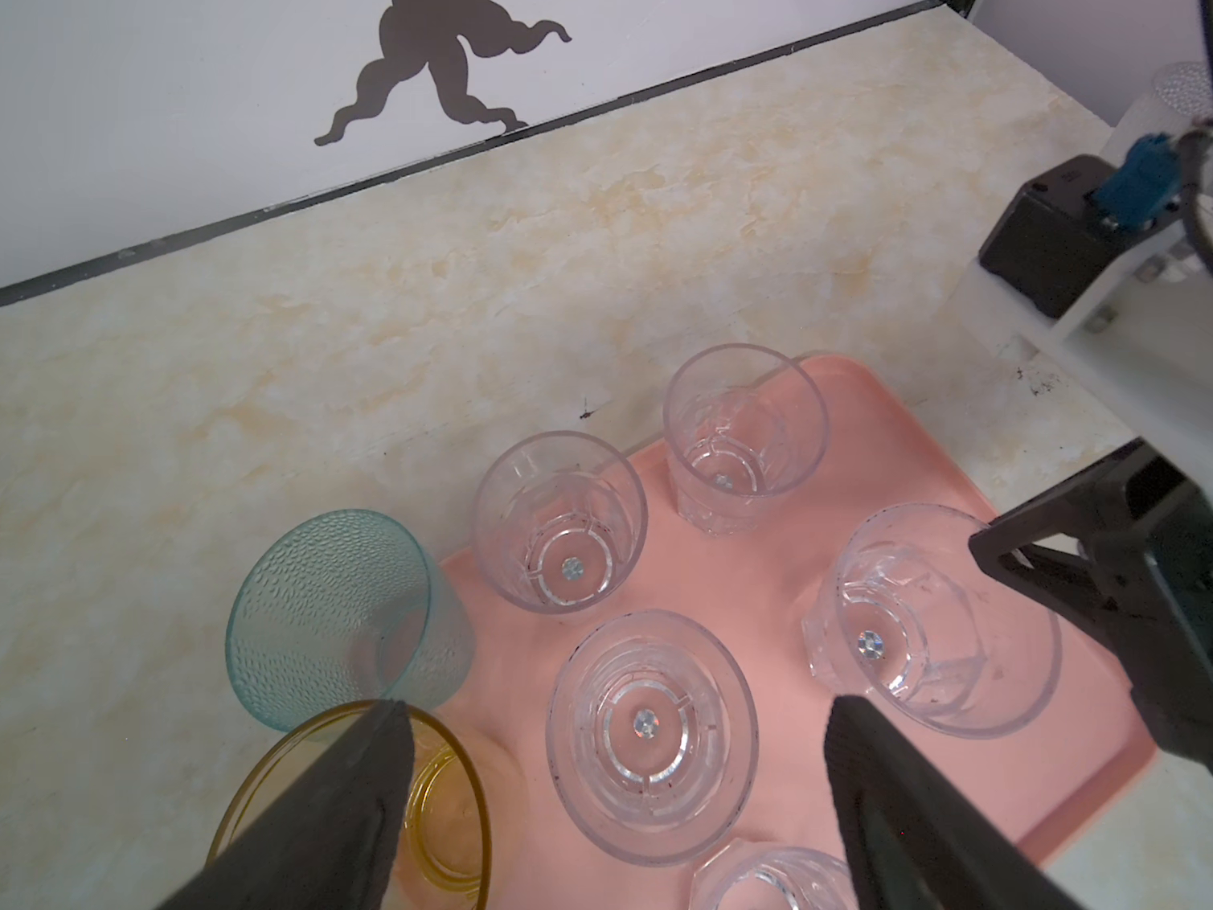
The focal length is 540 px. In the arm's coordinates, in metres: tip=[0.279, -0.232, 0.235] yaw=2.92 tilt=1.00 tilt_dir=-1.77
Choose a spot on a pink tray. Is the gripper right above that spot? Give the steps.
Pink tray: at (1046, 778)
Going straight down, the gripper lands at: (622, 754)
Offset right in the image ≈ 0.217 m
Offset up in the image ≈ -0.012 m
Image right, in the arm's axes = (cos(yaw), sin(yaw)) = (cos(2.92), sin(2.92)) = (-0.976, 0.220)
Image up, in the arm's axes = (-sin(yaw), cos(yaw)) = (-0.220, -0.976)
Move = offset right × image right + offset up × image up = 0.217 × (-0.976, 0.220) + (-0.012) × (-0.220, -0.976) = (-0.209, 0.059) m
Goal = tip + move = (0.279, -0.232) + (-0.209, 0.059) = (0.070, -0.173) m
Distance to move = √((-0.209)² + 0.059²) = 0.217 m
Lined up (within 0.02 m)? 0.217 ≥ 0.02, so no
